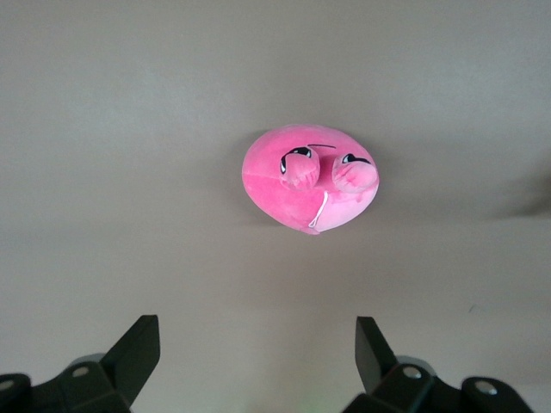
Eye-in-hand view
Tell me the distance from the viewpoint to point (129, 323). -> 24.1 in
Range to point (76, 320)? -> 24.0 in
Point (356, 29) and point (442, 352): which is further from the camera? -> point (442, 352)
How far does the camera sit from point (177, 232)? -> 22.4 in
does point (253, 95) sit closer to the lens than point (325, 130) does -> no
